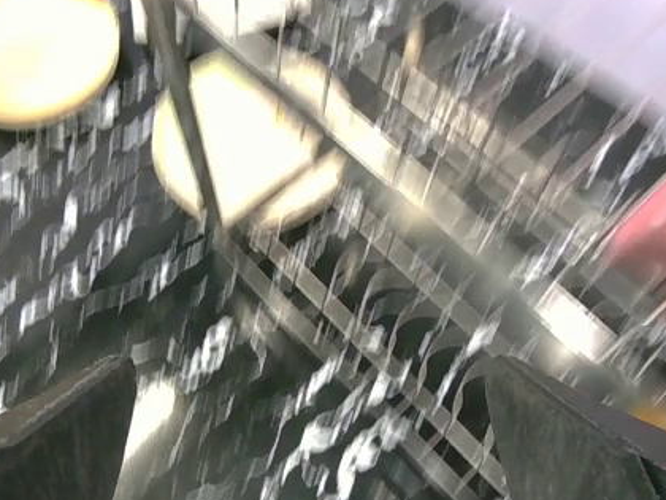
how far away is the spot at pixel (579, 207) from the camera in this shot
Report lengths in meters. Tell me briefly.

The depth of the spot at pixel (579, 207) is 0.662 m.

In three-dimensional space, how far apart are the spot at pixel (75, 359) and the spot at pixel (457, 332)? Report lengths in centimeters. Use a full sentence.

A straight line from the spot at pixel (75, 359) to the spot at pixel (457, 332) would be 36.9 cm long.

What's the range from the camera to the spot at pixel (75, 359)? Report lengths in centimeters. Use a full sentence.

The distance between the lens and the spot at pixel (75, 359) is 58.4 cm.

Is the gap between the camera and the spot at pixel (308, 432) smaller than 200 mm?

Nope

